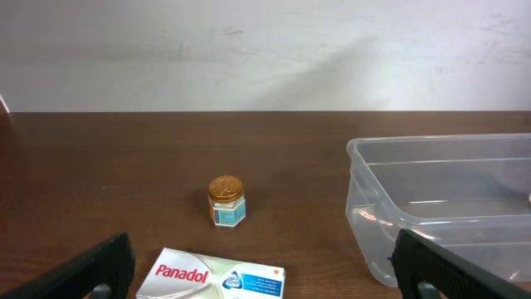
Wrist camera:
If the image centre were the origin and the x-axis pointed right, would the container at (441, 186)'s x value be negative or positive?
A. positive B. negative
A
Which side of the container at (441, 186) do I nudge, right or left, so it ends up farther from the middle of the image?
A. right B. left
B
